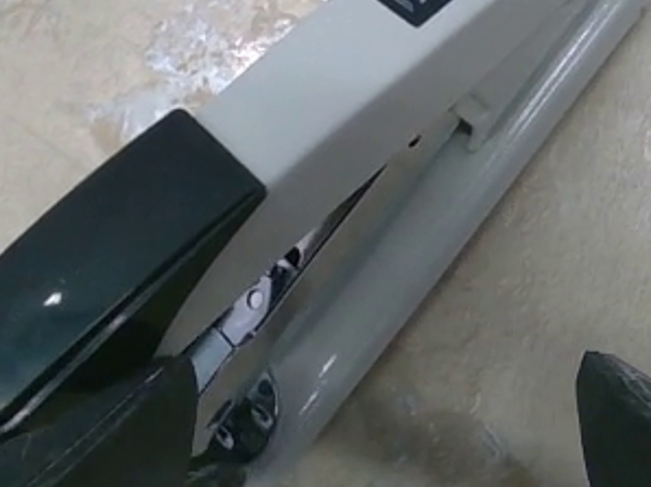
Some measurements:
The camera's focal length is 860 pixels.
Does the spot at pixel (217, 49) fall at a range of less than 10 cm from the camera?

No.

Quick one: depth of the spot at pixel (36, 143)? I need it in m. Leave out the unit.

0.252

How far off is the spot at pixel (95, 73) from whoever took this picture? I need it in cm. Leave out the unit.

24.4

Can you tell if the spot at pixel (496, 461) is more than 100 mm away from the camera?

Yes.

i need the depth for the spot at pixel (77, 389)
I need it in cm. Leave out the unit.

13.6

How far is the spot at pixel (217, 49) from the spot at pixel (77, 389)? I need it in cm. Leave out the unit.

11.8

